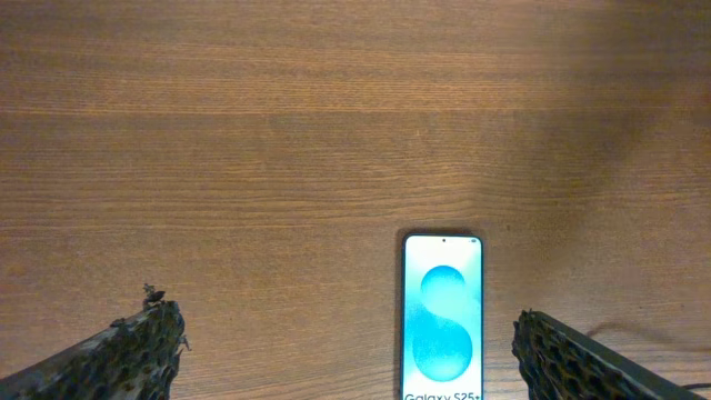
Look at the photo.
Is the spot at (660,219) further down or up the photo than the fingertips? up
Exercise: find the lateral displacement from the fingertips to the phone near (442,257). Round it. right by 0.08 m
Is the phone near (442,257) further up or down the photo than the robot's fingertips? up
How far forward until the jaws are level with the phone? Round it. 0.20 m
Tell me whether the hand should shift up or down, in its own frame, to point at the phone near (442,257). down
